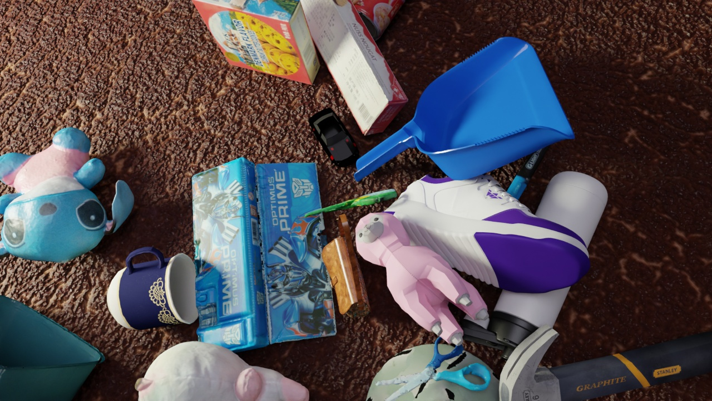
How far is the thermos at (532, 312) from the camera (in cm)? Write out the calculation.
Edge pixels: (598, 180), (492, 347)
True span parallel to the image plane ~ 23.1 cm
Apparent span = sqrt((598 - 492)**2 + (347 - 180)**2) = 198 px
Focal length ~ 510 px
Distance from the camera = focal length * true span / apparent span = 510 * 23.1 / 198 = 59.5 cm
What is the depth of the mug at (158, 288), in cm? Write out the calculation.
Edge pixels: (107, 291), (195, 291)
True span parallel to the image plane ~ 10.8 cm
Apparent span = 195 - 107 = 88 px
Distance from the camera = focal length * true span / apparent span = 510 * 10.8 / 88 = 62.6 cm
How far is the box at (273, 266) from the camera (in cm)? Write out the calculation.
Edge pixels: (243, 158), (243, 350)
True span parallel to the image plane ~ 24.3 cm
Apparent span = 350 - 158 = 192 px
Distance from the camera = focal length * true span / apparent span = 510 * 24.3 / 192 = 64.5 cm
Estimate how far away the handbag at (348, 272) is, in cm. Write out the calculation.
Edge pixels: (339, 215), (366, 315)
True span parallel to the image plane ~ 11.3 cm
Apparent span = sqrt((366 - 339)**2 + (315 - 215)**2) = 104 px
Distance from the camera = focal length * true span / apparent span = 510 * 11.3 / 104 = 55.4 cm
